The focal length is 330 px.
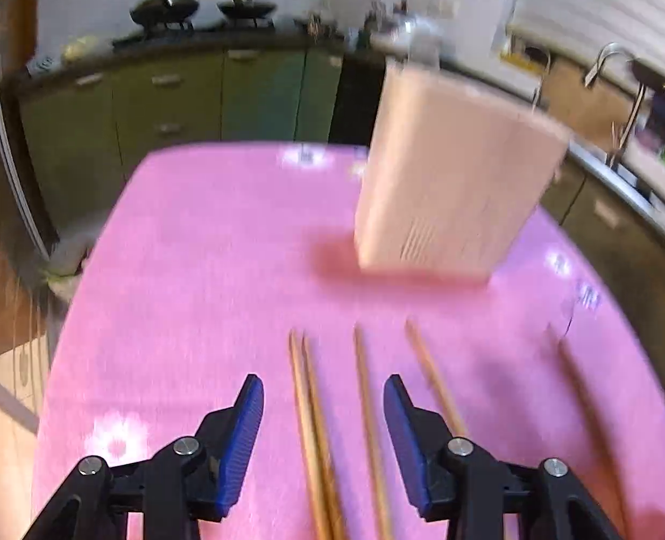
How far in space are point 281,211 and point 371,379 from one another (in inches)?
7.24

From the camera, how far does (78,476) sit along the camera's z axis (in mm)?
50

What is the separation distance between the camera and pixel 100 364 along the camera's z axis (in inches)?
6.53

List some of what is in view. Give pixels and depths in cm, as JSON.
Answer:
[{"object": "tall pale pink utensil holder", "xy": [451, 180], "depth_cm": 21.1}, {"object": "pink table", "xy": [198, 283], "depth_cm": 22.9}]

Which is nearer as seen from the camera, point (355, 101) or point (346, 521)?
point (346, 521)

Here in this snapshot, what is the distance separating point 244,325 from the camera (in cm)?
21.0

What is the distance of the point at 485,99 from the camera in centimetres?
16.6

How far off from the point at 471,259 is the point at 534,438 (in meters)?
0.156

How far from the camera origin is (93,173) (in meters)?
1.104

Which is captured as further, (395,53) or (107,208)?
(107,208)

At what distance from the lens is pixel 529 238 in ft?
1.232

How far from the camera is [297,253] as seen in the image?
271 millimetres

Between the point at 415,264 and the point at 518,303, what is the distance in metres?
0.113

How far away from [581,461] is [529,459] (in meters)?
0.059

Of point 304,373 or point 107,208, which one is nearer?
point 304,373

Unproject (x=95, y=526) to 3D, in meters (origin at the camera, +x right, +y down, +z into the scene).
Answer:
(-0.049, 0.051, 0.039)

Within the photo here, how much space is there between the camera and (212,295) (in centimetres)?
22.5

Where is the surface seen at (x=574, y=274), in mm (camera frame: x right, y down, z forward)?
(309, -3, 341)
